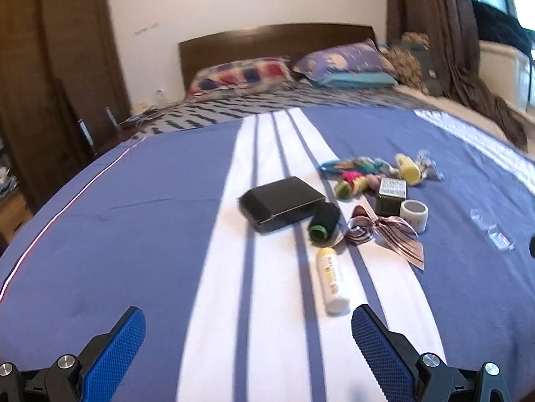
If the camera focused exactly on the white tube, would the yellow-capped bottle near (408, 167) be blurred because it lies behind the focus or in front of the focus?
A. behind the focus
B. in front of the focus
A
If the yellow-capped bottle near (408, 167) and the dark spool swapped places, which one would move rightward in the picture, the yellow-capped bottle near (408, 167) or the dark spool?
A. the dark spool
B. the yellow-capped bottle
A
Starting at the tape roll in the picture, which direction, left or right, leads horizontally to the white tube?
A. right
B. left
B
